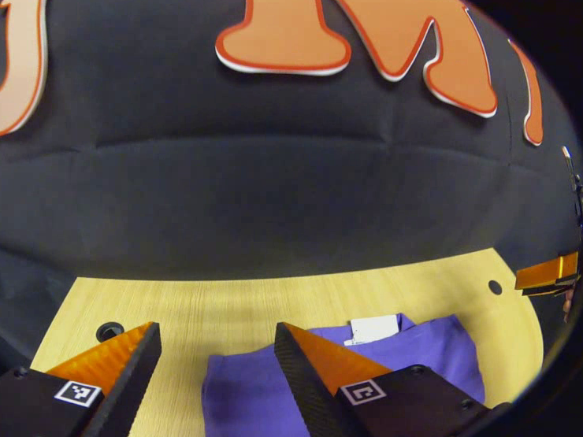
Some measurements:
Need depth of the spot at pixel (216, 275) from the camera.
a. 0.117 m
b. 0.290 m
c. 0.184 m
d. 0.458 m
d

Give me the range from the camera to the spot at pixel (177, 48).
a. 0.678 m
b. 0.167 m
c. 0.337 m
b

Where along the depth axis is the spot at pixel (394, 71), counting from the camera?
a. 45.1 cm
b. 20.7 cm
b

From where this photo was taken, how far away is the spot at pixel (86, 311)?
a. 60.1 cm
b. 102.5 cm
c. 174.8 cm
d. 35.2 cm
d

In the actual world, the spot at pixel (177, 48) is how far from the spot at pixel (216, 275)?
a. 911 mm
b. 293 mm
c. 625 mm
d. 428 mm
d

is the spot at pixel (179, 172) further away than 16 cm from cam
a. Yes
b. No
a

